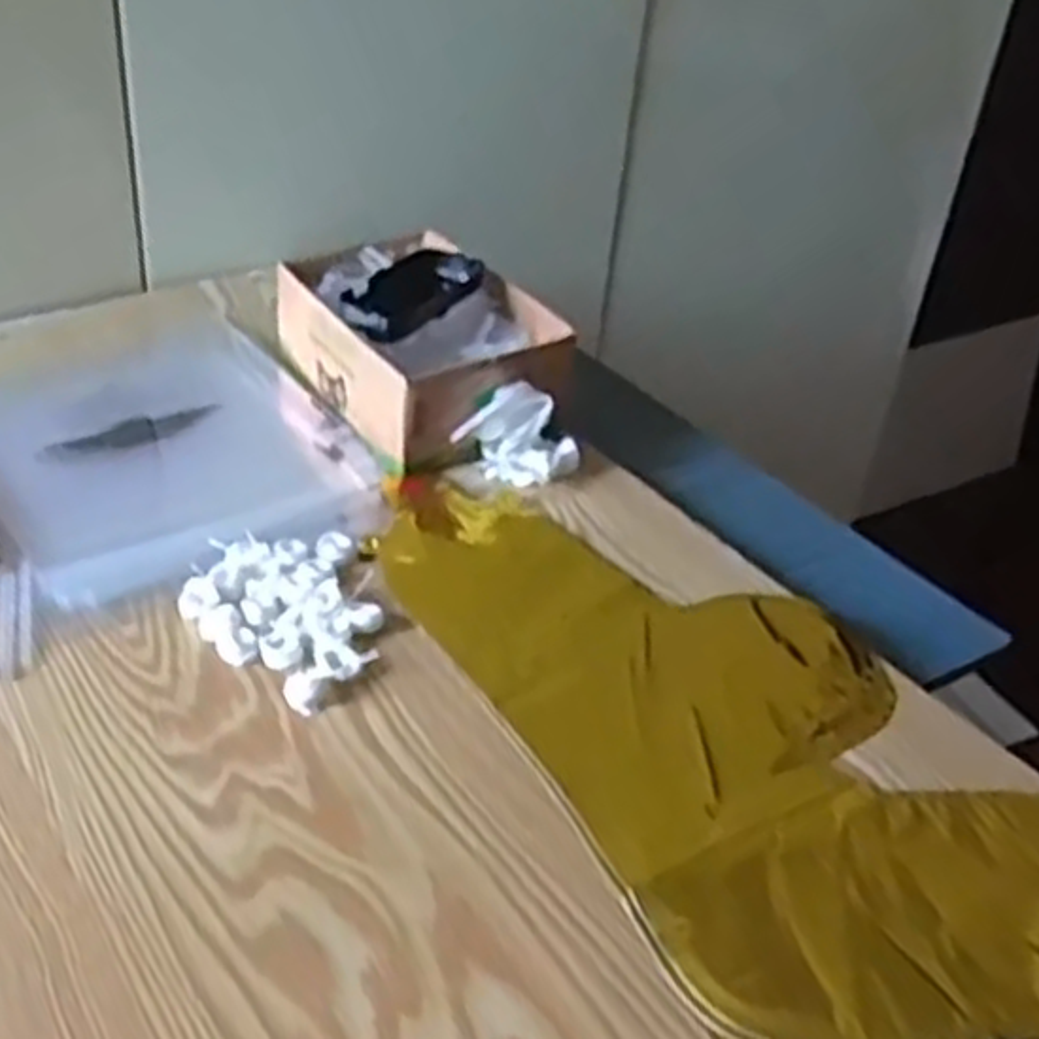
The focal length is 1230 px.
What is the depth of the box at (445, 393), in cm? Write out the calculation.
Edges: (279, 345), (577, 345)
Actual span ≈ 19.3 cm
Span in the image = 577 - 279 = 298 px
Distance from the camera = focal length × actual span / span in the image = 1230 × 19.3 / 298 = 79.7 cm
